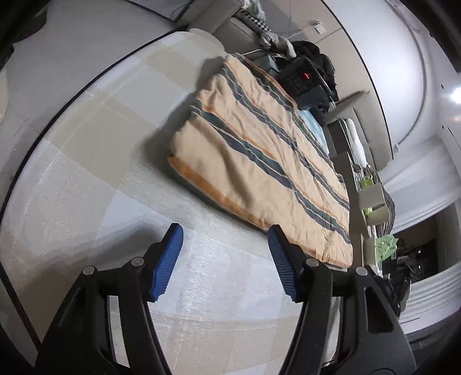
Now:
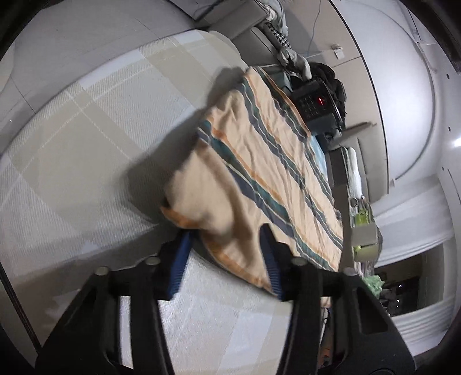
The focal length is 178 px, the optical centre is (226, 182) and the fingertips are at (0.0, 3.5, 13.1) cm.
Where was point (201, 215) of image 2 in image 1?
[196, 162]
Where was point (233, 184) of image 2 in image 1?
[222, 142]
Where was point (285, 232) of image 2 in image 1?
[282, 183]
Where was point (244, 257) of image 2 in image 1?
[243, 199]
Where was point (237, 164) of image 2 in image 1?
[227, 129]
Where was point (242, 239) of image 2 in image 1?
[238, 184]
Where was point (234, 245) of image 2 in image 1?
[232, 189]
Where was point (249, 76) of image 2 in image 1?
[229, 61]
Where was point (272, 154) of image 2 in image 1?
[260, 121]
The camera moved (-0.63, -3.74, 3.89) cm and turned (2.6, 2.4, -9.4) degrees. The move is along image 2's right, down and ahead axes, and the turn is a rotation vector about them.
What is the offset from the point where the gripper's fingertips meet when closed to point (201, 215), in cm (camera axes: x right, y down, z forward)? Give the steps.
Match in image 1: (196, 162)
Lens distortion: small
Without the rotation = (196, 162) rotated by (-2.6, -2.4, 9.4) degrees = (191, 165)
Parallax in y = 165 - 215 = -50 px
Pixels from centre = 165 - 182 = -17 px
Depth = (focal length × move down - pixels from centre × move ahead) / parallax = (178 × (-3.74) - (-17) × 3.89) / (-50) = (-665.72 - (-66.13)) / (-50) = -599.59 / (-50) = 12.0 cm
Right of the camera = (x - centre x) × depth / focal length = (201 - 226) × 12.0 / 178 = -1.7 cm
Down from the camera = (y - centre y) × depth / focal length = (215 - 182) × 12.0 / 178 = 2.2 cm
From the fingertips = (right, down, depth) - fingertips = (-1.7, 2.2, 12.0) - (0.0, 3.5, 13.1) = (-1.7, -1.3, -1.1) cm
Between the fingers? maybe
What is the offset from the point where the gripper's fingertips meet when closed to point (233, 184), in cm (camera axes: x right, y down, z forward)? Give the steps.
Match in image 1: (222, 142)
Lens distortion: small
Without the rotation = (222, 142) rotated by (-2.6, -2.4, 9.4) degrees = (221, 150)
Parallax in y = 150 - 184 = -34 px
Pixels from centre = 150 - 182 = -32 px
Depth = (focal length × move down - pixels from centre × move ahead) / parallax = (178 × (-3.74) - (-32) × 3.89) / (-34) = (-665.72 - (-124.48)) / (-34) = -541.24 / (-34) = 15.9 cm
Right of the camera = (x - centre x) × depth / focal length = (233 - 226) × 15.9 / 178 = 0.6 cm
Down from the camera = (y - centre y) × depth / focal length = (184 - 182) × 15.9 / 178 = 0.2 cm
From the fingertips = (right, down, depth) - fingertips = (0.6, 0.2, 15.9) - (0.0, 3.5, 13.1) = (0.6, -3.3, 2.8) cm
Between the fingers? no
